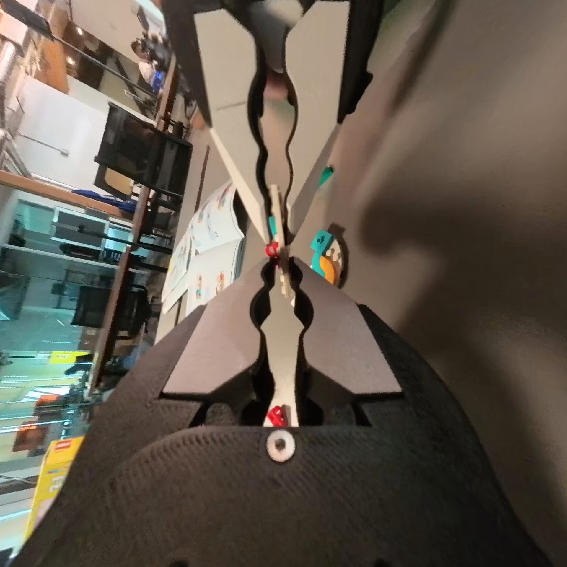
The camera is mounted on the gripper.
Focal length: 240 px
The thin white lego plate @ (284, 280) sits 14.1 centimeters from the camera.
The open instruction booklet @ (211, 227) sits 34.5 centimeters from the camera.
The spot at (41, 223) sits 490.3 centimeters from the camera.
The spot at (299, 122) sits 11.1 centimeters from the camera.
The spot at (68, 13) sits 485.1 centimeters from the camera.
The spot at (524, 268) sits 9.3 centimeters from the camera.
